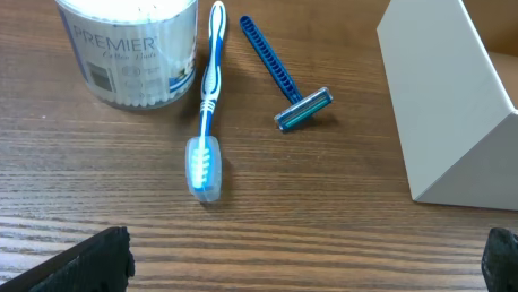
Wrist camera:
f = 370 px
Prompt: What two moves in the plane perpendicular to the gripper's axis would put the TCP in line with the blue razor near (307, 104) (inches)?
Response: left 0.1 in, down 1.4 in

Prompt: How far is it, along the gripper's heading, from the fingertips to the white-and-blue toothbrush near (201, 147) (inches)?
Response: around 4.4 in

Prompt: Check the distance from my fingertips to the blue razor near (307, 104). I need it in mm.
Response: around 172 mm

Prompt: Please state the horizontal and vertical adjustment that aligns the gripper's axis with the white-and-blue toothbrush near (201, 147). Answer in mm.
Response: left 62 mm, down 38 mm

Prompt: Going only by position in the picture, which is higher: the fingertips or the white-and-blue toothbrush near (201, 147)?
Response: the white-and-blue toothbrush near (201, 147)

